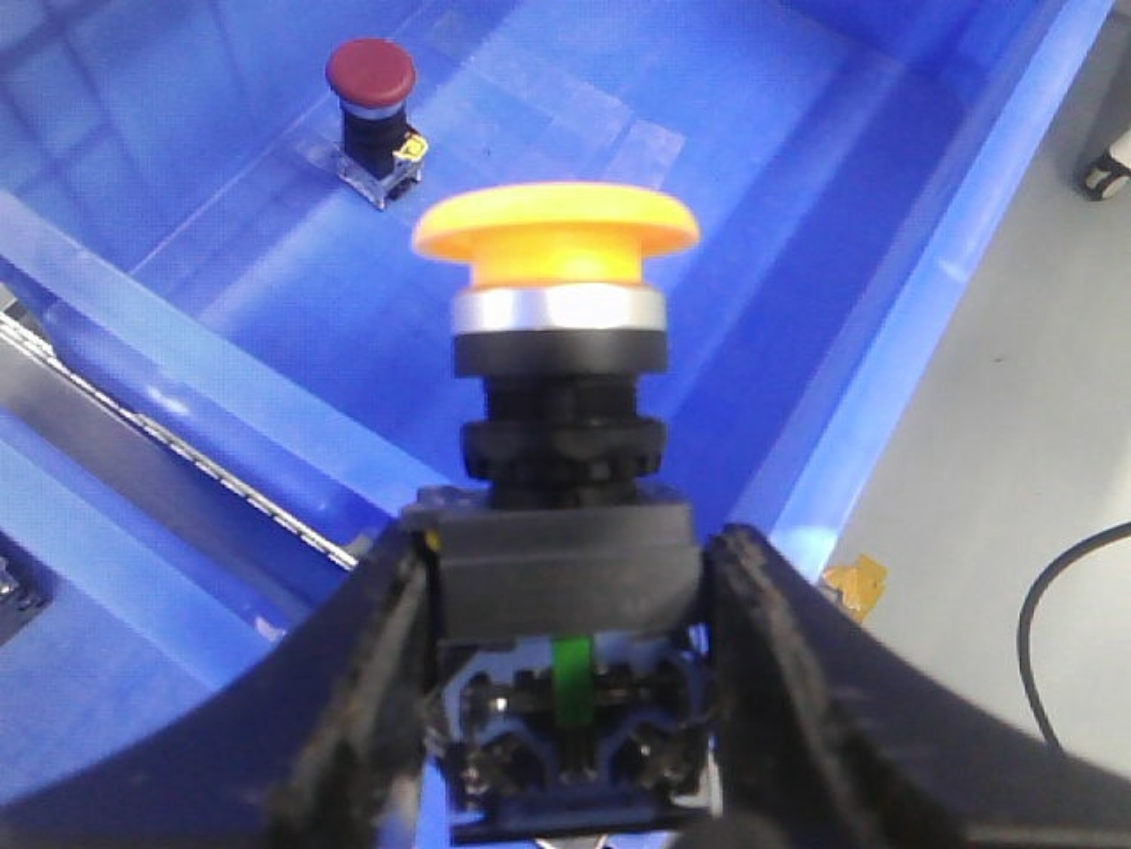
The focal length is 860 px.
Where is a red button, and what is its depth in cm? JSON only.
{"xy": [371, 71], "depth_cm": 38.1}
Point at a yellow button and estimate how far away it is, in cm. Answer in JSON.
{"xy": [536, 234], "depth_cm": 11.2}
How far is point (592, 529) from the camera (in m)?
0.111
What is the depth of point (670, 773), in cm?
11.4
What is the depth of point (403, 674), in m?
0.098
